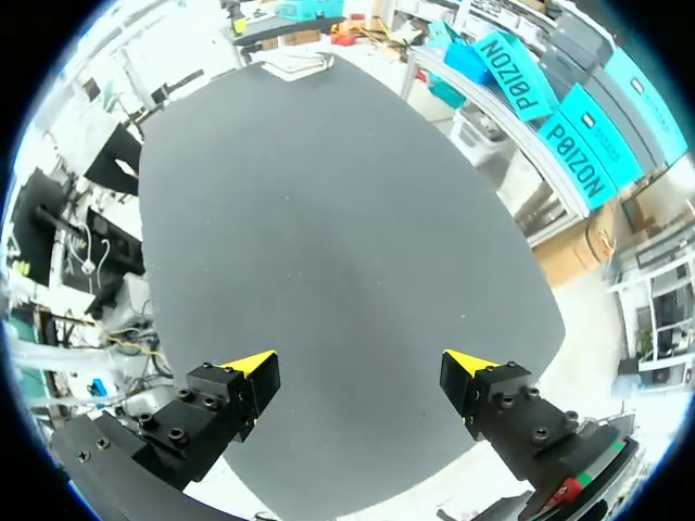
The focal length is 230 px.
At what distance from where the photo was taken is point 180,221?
32.8 centimetres

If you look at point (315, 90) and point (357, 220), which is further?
point (315, 90)

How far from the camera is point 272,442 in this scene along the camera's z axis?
0.250 meters

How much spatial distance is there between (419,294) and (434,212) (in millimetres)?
149

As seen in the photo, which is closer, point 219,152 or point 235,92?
point 219,152

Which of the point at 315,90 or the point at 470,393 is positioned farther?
the point at 315,90

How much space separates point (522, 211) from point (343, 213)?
124.1 cm

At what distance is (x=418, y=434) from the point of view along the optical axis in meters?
0.272

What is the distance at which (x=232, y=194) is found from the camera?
1.150 feet

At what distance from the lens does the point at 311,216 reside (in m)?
0.350

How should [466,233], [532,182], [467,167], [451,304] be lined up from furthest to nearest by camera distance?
[532,182]
[467,167]
[466,233]
[451,304]

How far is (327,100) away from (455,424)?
71.1 cm

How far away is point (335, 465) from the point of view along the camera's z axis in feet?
0.814

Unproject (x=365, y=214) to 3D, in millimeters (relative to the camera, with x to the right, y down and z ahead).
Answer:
(12, -88, 360)

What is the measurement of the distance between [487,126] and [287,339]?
1426 millimetres

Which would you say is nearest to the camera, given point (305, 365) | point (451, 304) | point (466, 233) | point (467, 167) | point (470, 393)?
point (470, 393)

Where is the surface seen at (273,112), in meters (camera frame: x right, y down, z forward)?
(-0.198, -0.366, 0.417)

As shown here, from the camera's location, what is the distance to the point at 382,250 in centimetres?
34.6

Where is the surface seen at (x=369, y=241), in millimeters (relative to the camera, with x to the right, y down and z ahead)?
(18, -42, 348)

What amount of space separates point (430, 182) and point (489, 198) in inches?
5.31

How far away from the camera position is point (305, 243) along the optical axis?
0.338 metres

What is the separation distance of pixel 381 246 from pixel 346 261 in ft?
0.190

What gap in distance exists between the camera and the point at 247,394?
7.4cm
